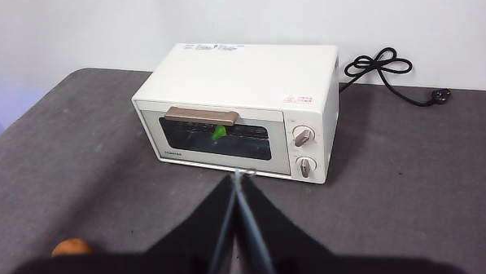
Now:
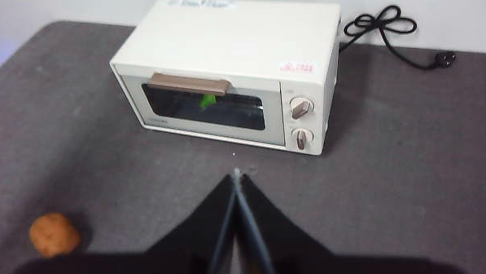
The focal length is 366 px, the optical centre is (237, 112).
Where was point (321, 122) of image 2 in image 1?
[322, 150]
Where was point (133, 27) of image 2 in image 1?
[151, 72]
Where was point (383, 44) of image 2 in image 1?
[382, 83]
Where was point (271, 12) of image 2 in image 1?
[275, 54]
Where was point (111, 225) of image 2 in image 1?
[127, 251]
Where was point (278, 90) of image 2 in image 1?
[282, 120]
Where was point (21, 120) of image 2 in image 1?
[47, 156]
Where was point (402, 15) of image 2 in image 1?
[398, 56]
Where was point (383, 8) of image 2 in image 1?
[380, 50]
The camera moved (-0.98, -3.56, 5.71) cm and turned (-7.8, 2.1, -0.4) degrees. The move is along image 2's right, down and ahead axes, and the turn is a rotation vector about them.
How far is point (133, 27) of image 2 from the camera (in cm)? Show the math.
Match in image 1: (151, 72)
Lens distortion: small
Corrected for the turn = (151, 72) rotated by (7.8, -2.1, 0.4) degrees = (135, 19)
Shift in y = 19 - 27 = -8 px, too small to triangulate
Estimated depth ≈ 103.7 cm
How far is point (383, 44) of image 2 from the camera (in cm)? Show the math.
Match in image 1: (382, 83)
Lens distortion: small
Corrected for the turn = (382, 83) rotated by (7.8, -2.1, 0.4) degrees = (370, 34)
Shift in x = 370 - 383 = -13 px
Pixels from centre = 370 - 237 = 133 px
Depth = (focal length · move right - pixels from centre · move ahead) / shift = (366 · (-0.98) - 133 · 5.71) / (-13) = (-358.68 - 759.43) / (-13) = -1118.11 / (-13) = 86.0 cm
